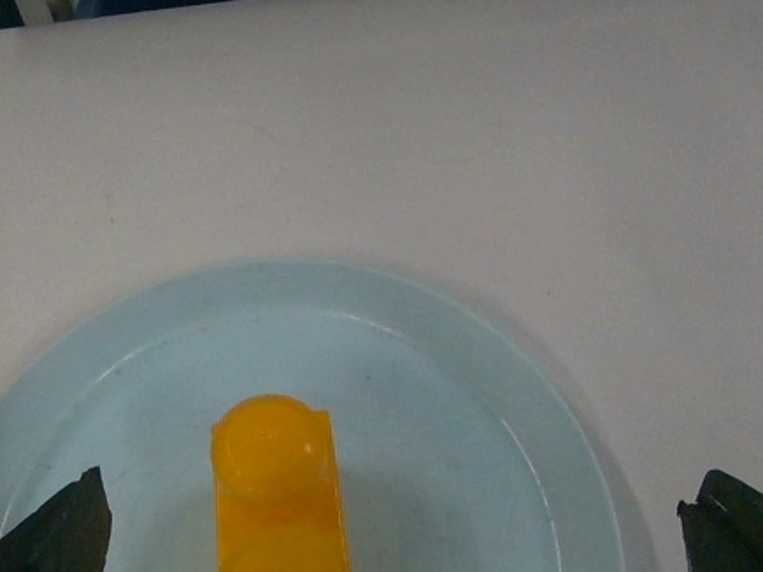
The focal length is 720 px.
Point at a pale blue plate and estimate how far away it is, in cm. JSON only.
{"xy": [511, 441], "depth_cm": 21.2}
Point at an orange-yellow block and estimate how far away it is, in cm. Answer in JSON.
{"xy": [279, 553], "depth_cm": 14.3}
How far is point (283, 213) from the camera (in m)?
0.276
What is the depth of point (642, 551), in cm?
19.7
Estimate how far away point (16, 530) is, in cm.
8.5
